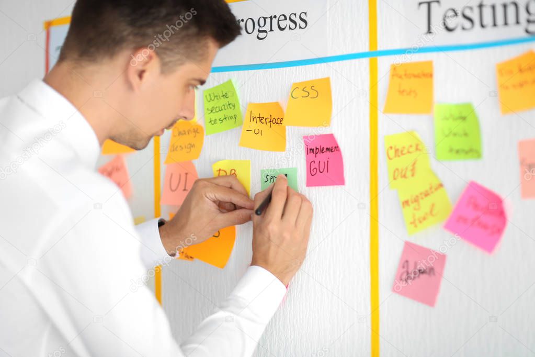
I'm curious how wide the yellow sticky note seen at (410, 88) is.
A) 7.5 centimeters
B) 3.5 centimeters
A

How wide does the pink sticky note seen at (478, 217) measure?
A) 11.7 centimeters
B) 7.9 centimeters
B

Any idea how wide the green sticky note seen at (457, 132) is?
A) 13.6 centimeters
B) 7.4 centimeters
B

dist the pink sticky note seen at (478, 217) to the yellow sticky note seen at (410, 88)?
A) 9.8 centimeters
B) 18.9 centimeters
B

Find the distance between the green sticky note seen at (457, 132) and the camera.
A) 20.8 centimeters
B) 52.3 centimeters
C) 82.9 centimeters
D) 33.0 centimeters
C

